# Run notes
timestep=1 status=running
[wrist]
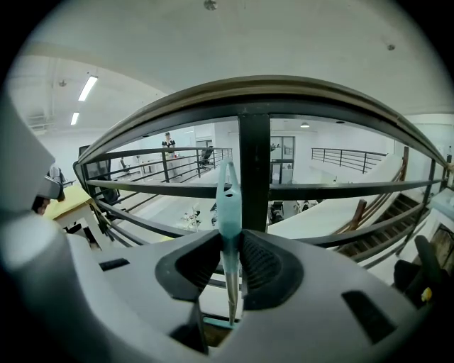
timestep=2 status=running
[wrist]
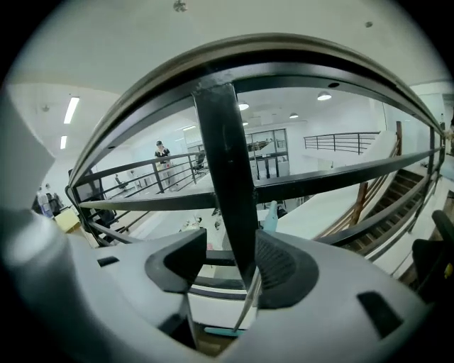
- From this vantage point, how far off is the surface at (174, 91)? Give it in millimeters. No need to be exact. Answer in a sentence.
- The surface at (174, 91) appears at a camera distance of 120 mm.
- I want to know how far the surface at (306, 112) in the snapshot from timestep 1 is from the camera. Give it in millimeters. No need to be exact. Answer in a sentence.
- Measured from the camera, the surface at (306, 112) in the snapshot from timestep 1 is 154 mm away.
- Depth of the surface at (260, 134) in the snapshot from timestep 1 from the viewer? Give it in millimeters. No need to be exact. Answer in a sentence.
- The surface at (260, 134) in the snapshot from timestep 1 lies at roughly 189 mm from the camera.
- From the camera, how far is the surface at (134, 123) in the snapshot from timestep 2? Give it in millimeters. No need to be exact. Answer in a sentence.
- The surface at (134, 123) in the snapshot from timestep 2 is at a depth of 146 mm.
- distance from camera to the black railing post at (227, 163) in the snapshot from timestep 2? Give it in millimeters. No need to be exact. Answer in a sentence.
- From the lens, the black railing post at (227, 163) in the snapshot from timestep 2 is about 148 mm away.
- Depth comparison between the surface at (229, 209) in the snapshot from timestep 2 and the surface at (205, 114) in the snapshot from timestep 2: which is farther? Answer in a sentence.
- Checking the surface at (229, 209) in the snapshot from timestep 2 against the surface at (205, 114) in the snapshot from timestep 2, the farther from the camera turns out to be the surface at (229, 209) in the snapshot from timestep 2.
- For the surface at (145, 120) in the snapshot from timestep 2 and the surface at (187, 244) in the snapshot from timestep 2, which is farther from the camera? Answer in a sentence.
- Between the surface at (145, 120) in the snapshot from timestep 2 and the surface at (187, 244) in the snapshot from timestep 2, the one lying at greater depth is the surface at (145, 120) in the snapshot from timestep 2.
